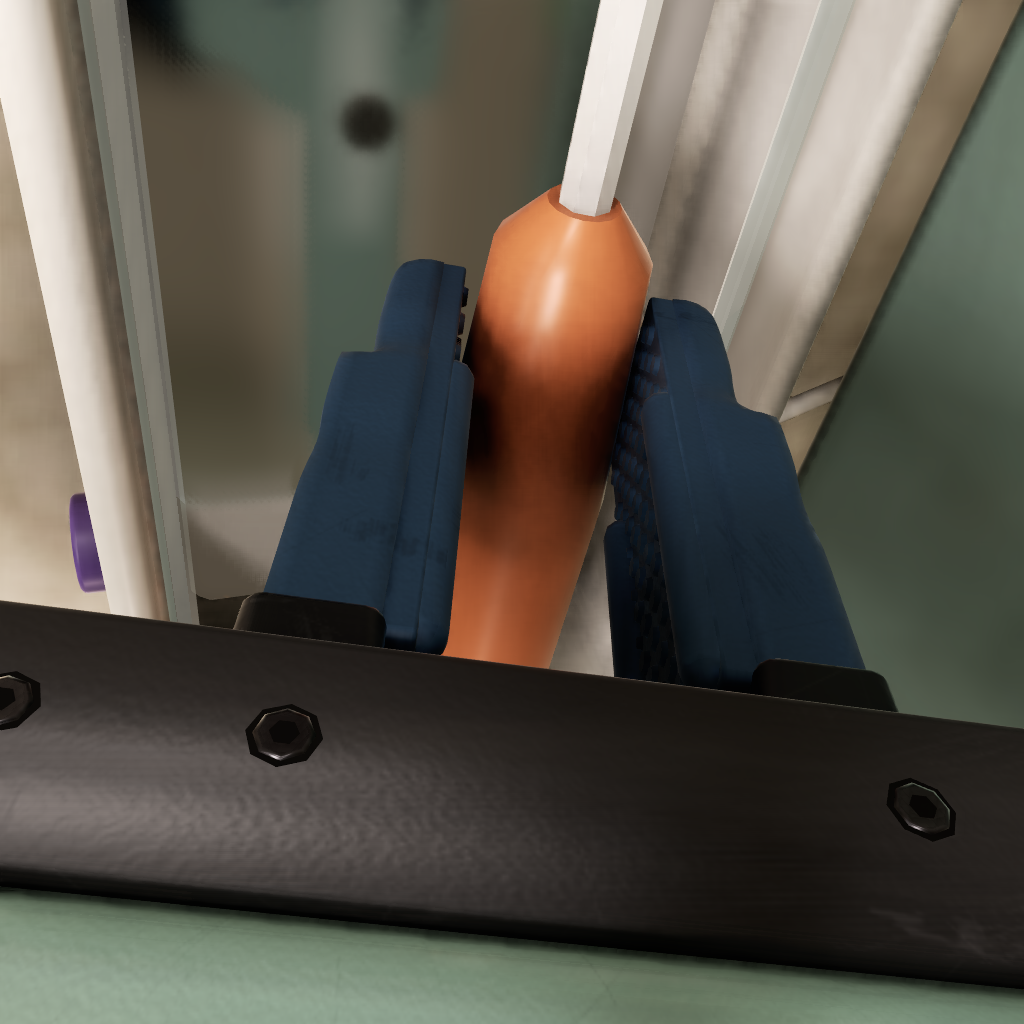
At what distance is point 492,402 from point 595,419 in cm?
1.5

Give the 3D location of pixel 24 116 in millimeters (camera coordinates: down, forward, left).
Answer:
(-49, 118, 60)

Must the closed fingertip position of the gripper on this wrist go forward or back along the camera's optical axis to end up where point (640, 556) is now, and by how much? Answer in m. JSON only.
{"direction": "back", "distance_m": 0.026}

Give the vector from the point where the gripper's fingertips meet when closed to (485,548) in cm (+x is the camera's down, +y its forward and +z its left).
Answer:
(3.0, 0.1, 0.9)

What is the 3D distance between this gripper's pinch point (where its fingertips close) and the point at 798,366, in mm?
68

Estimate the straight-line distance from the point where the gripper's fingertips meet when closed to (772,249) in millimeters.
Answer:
66

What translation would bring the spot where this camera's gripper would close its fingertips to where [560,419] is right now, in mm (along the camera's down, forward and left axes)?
(11, -17, -2)

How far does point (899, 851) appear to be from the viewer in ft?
0.20

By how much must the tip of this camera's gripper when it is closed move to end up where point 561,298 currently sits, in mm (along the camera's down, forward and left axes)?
(-3, -29, -1)

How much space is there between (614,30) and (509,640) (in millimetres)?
100

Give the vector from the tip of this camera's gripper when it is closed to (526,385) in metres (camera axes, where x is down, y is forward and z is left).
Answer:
(0.007, -0.020, 0.003)

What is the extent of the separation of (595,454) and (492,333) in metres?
0.03

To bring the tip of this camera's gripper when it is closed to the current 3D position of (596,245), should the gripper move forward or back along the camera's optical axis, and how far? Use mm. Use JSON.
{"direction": "back", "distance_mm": 30}

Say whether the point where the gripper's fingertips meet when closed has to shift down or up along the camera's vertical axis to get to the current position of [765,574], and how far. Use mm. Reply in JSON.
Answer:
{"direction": "down", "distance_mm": 30}

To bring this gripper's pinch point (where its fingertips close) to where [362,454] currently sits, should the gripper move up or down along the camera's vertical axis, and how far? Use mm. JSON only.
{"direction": "down", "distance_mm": 18}

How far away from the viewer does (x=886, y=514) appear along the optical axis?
0.19 m

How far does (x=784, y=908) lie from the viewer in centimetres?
5.8

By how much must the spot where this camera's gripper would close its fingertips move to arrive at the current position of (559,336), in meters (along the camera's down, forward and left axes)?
(0.001, -0.026, -0.001)

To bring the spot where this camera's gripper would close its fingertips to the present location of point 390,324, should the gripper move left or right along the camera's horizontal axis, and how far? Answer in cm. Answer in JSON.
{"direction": "left", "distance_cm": 2.1}

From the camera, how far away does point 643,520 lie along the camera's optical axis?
0.414 ft
